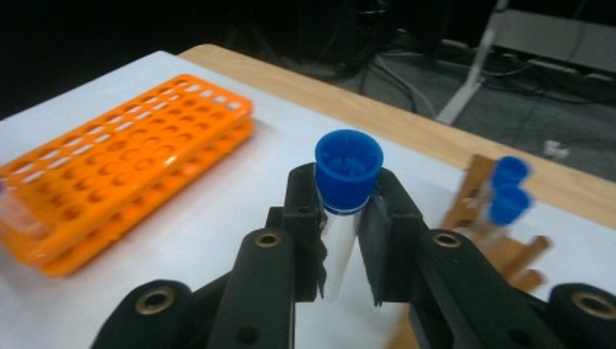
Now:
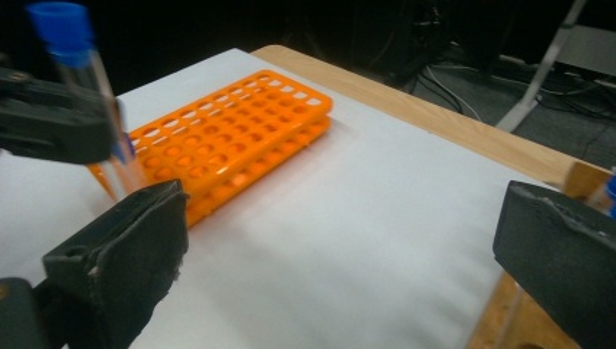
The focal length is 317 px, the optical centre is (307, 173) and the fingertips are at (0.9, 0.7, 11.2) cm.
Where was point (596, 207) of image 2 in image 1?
[485, 201]
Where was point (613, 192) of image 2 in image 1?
[495, 187]
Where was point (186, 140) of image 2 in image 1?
[91, 159]
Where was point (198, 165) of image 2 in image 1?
[101, 186]
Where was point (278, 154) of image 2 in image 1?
[196, 165]
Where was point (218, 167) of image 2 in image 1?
[125, 187]
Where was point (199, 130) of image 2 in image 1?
[105, 146]
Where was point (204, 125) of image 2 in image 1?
[111, 141]
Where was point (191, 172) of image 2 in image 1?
[92, 195]
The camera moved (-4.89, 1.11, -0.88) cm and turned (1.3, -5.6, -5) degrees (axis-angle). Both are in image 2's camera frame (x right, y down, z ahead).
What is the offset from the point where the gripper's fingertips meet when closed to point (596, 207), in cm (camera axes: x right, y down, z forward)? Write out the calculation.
Match in image 1: (485, 201)
Lens distortion: small
Without the rotation = (485, 201) rotated by (-1.3, 5.6, 5) degrees = (525, 228)
Parallax in x = 525 - 596 = -71 px
Pixels from centre = 525 - 307 = 218 px
Depth = (focal length * move right - pixels from centre * move ahead) / parallax = (317 * (-4.89) - 218 * (-0.88)) / (-71) = (-1550.13 - (-191.84)) / (-71) = -1358.29 / (-71) = 19.1 cm
Right of the camera ~ 17.6 cm
Down from the camera ~ 2.0 cm
Offset = (right, down, depth) - fingertips = (17.6, 2.0, 19.1) - (0.9, 0.7, 11.2) = (16.7, 1.3, 7.9) cm
Would closing now pinch that exact spot? no
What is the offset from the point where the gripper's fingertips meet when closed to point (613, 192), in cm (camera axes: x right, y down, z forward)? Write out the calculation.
Match in image 1: (495, 187)
Lens distortion: small
Without the rotation = (495, 187) rotated by (-1.3, 5.6, 5) degrees = (538, 214)
Parallax in x = 538 - 613 = -75 px
Pixels from centre = 538 - 307 = 231 px
Depth = (focal length * move right - pixels from centre * move ahead) / parallax = (317 * (-4.89) - 231 * (-0.88)) / (-75) = (-1550.13 - (-203.28)) / (-75) = -1346.85 / (-75) = 18.0 cm
Right of the camera ~ 17.6 cm
Down from the camera ~ 1.1 cm
Offset = (right, down, depth) - fingertips = (17.6, 1.1, 18.0) - (0.9, 0.7, 11.2) = (16.7, 0.4, 6.8) cm
Would closing now pinch that exact spot? no
